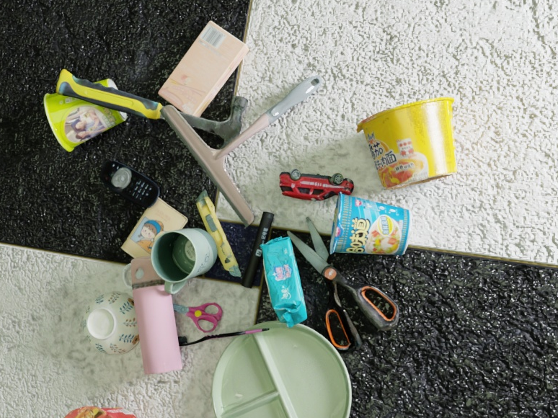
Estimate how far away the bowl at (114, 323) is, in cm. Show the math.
Opposite edges: (112, 292), (112, 354)
True span parallel to the image plane ≈ 11.1 cm
Span in the image = 354 - 292 = 62 px
Focal length ≈ 660 px
Distance = focal length × true span / span in the image = 660 × 11.1 / 62 = 118.2 cm
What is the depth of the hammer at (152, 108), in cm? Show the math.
Opposite edges: (57, 92), (241, 121)
True span parallel to the image plane ≈ 32.0 cm
Span in the image = √((241 - 57)² + (121 - 92)²) = 186 px
Distance = focal length × true span / span in the image = 660 × 32.0 / 186 = 113.5 cm
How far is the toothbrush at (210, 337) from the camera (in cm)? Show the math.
Opposite edges: (178, 339), (268, 329)
True span parallel to the image plane ≈ 15.2 cm
Span in the image = √((268 - 178)² + (339 - 329)²) = 91 px
Distance = focal length × true span / span in the image = 660 × 15.2 / 91 = 110.2 cm
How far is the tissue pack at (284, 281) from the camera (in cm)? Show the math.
Opposite edges: (273, 239), (293, 326)
True span parallel to the image plane ≈ 14.1 cm
Span in the image = √((293 - 273)² + (326 - 239)²) = 89 px
Distance = focal length × true span / span in the image = 660 × 14.1 / 89 = 104.6 cm
